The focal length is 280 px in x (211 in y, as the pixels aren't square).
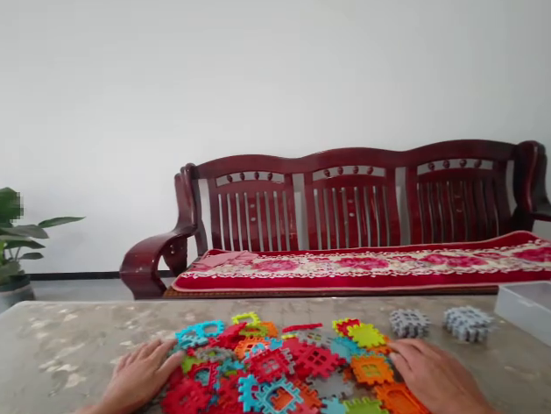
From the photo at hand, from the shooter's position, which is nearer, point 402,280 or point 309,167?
point 402,280

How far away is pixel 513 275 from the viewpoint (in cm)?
92.0

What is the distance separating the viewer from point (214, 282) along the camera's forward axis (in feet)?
3.210

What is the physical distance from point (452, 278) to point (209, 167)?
124.2 cm

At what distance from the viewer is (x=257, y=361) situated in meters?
0.391

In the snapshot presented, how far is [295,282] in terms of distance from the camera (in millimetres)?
938

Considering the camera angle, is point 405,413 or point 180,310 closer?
point 405,413

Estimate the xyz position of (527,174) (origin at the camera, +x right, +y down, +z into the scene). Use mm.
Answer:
(1148, -192, 1329)

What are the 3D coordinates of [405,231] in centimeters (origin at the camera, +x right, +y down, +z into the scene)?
(65.5, 16.9, 141.3)

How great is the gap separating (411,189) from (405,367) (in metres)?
1.226

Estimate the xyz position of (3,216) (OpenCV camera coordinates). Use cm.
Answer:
(-152.9, 7.0, 148.8)

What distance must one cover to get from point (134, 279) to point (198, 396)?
692mm

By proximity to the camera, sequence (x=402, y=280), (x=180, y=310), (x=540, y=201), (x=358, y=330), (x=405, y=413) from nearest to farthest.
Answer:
(x=405, y=413) < (x=358, y=330) < (x=180, y=310) < (x=402, y=280) < (x=540, y=201)

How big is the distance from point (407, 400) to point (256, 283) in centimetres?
65.8

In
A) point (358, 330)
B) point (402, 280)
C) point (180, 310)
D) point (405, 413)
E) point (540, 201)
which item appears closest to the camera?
point (405, 413)

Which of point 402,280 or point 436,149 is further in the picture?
point 436,149

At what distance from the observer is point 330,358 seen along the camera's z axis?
1.245 ft

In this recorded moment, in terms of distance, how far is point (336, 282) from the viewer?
924 mm

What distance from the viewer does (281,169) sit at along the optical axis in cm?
144.6

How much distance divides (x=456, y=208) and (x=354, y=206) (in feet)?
1.594

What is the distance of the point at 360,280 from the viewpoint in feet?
3.052

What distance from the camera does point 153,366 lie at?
0.376 m

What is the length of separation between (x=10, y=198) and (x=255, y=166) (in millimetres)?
1329
